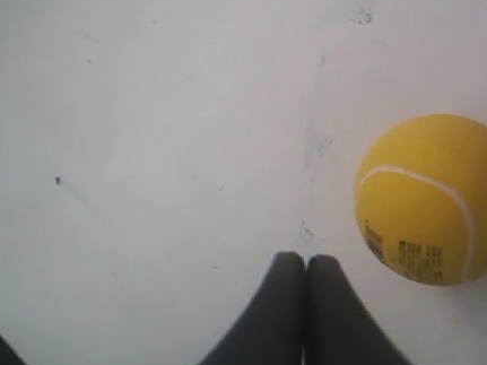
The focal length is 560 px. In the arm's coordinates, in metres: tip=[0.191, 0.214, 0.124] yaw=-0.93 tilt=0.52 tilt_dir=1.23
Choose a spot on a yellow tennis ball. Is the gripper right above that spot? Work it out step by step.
Yellow tennis ball: at (444, 196)
Where the gripper would land: (366, 258)
Gap right in the picture ≈ 0.028 m
Gap up in the picture ≈ 0.022 m
Picture right, in the arm's axes = (cos(yaw), sin(yaw)) = (cos(-0.93), sin(-0.93)) = (0.598, -0.802)
Picture up, in the arm's axes = (-sin(yaw), cos(yaw)) = (0.802, 0.598)
Move = gap right · picture right + gap up · picture up = 0.028 · (0.598, -0.802) + 0.022 · (0.802, 0.598) = (0.034, -0.009) m
New position = tip + move = (0.191, 0.214) + (0.034, -0.009) = (0.225, 0.205) m
Length of the move = √(0.034² + (-0.009)²) = 0.035 m
Lined up (within 0.02 m)? 0.035 ≥ 0.02, so no
